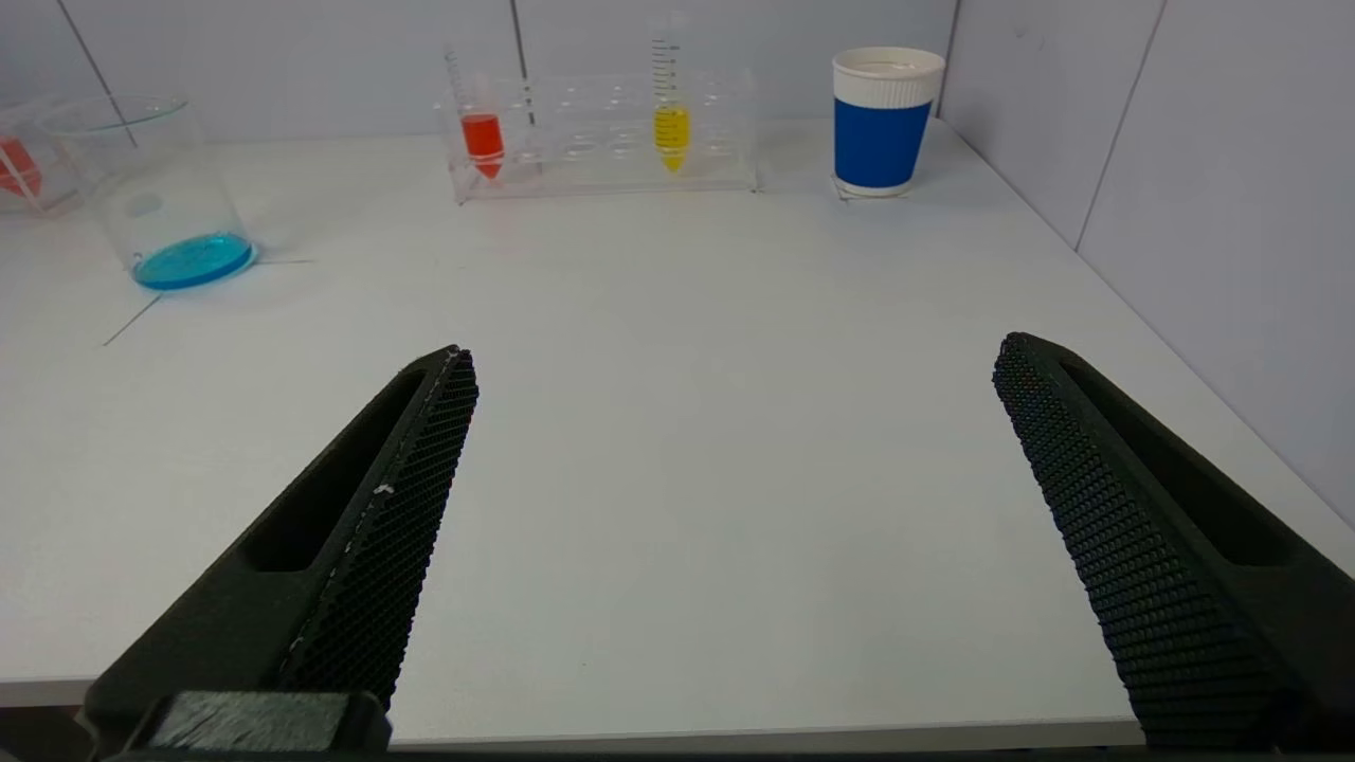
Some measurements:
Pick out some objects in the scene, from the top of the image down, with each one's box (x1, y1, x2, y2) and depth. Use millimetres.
- blue white paper cup: [833, 47, 945, 197], 467 mm
- clear test tube rack: [436, 70, 759, 204], 621 mm
- clear plastic cup: [42, 95, 256, 290], 398 mm

